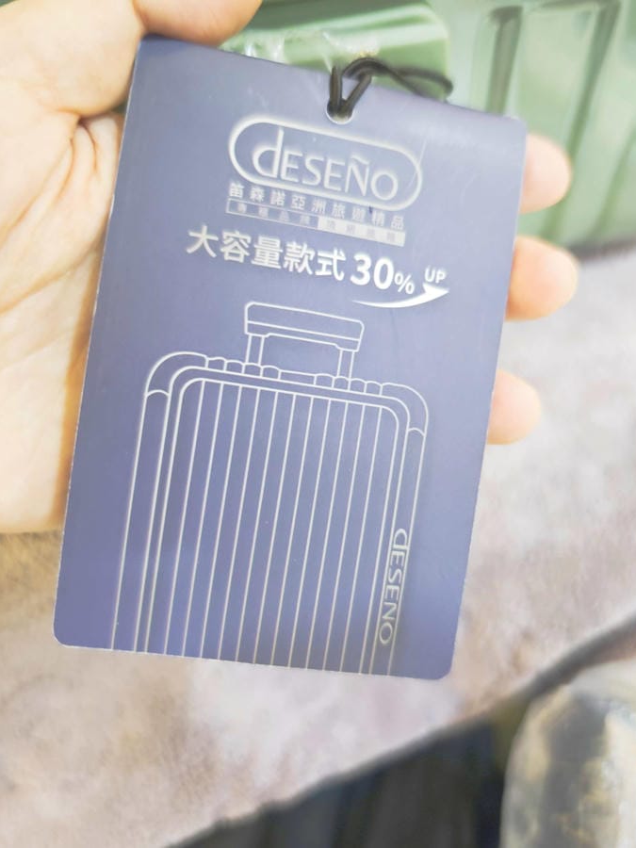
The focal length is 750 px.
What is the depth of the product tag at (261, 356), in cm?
13.3
